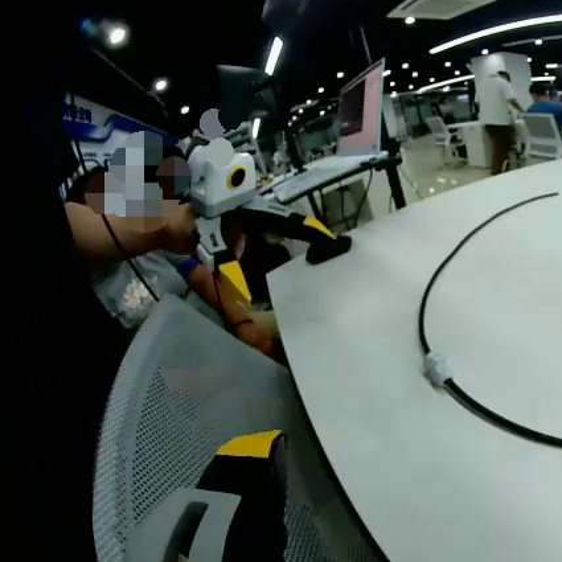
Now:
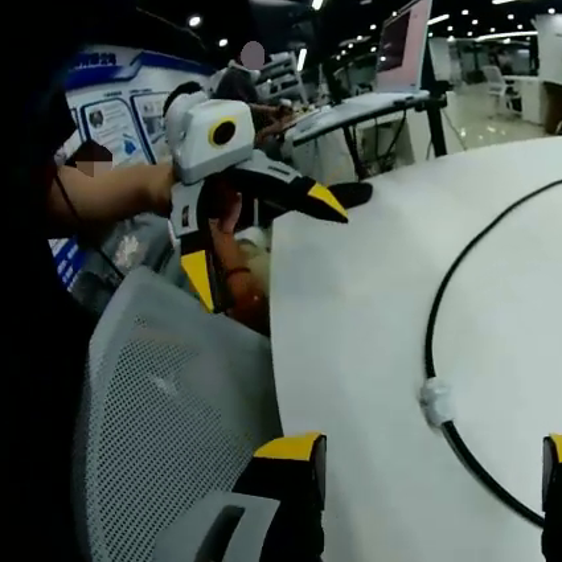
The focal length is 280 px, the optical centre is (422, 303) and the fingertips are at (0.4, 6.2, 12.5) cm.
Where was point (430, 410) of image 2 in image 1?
[433, 375]
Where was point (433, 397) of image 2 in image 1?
[433, 364]
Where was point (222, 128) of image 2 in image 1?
[237, 173]
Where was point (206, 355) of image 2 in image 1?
[234, 377]
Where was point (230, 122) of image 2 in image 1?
[242, 169]
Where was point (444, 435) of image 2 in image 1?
[448, 391]
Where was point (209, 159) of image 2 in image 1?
[226, 198]
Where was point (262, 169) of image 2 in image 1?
[263, 208]
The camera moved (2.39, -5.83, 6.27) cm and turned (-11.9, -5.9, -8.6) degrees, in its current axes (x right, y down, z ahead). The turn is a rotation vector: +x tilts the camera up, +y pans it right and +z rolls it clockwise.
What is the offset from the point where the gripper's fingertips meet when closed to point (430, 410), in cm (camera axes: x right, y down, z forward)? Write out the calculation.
Same point in image 1: (433, 375)
Lens distortion: small
Corrected for the turn = (433, 375) rotated by (11.9, 5.9, 8.6) degrees = (455, 319)
Disparity in y = 319 - 410 = -91 px
Pixels from centre = 319 - 303 = 16 px
Depth = (focal length * move down - pixels from centre * move ahead) / disparity = (280 * (-5.83) - 16 * 6.27) / (-91) = (-1632.4 - 100.32) / (-91) = -1732.72 / (-91) = 19.0 cm
Right of the camera: about 0.5 cm
Down from the camera: about 7.6 cm
Offset = (right, down, depth) - fingertips = (0.5, 7.6, 19.0) - (0.4, 6.2, 12.5) = (0.1, 1.4, 6.5) cm
Between the fingers? no
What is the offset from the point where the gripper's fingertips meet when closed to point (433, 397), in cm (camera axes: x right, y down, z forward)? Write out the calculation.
Same point in image 1: (433, 364)
Lens distortion: small
Corrected for the turn = (433, 364) rotated by (11.9, 5.9, 8.6) degrees = (457, 308)
Disparity in y = 308 - 397 = -89 px
Pixels from centre = 308 - 303 = 5 px
Depth = (focal length * move down - pixels from centre * move ahead) / disparity = (280 * (-5.83) - 5 * 6.27) / (-89) = (-1632.4 - 31.35) / (-89) = -1663.75 / (-89) = 18.7 cm
Right of the camera: about 0.7 cm
Down from the camera: about 6.5 cm
Offset = (right, down, depth) - fingertips = (0.7, 6.5, 18.7) - (0.4, 6.2, 12.5) = (0.3, 0.3, 6.2) cm
Between the fingers? no
